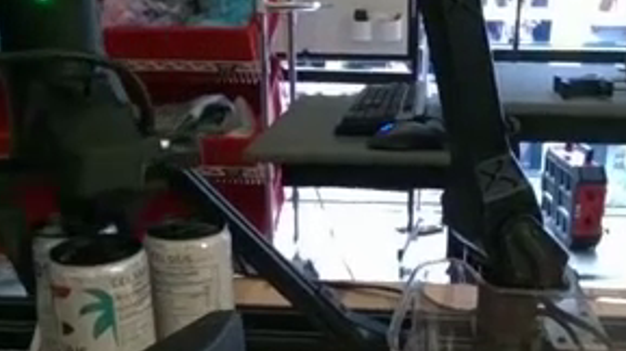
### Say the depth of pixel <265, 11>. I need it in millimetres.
2271 millimetres.

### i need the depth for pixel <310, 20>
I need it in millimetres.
2812 millimetres.

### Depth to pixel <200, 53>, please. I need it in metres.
2.262 metres.

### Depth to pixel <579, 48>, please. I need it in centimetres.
317.6 centimetres.

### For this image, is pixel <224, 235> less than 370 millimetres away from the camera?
No.

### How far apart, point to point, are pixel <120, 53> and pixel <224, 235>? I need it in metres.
1.948 metres.

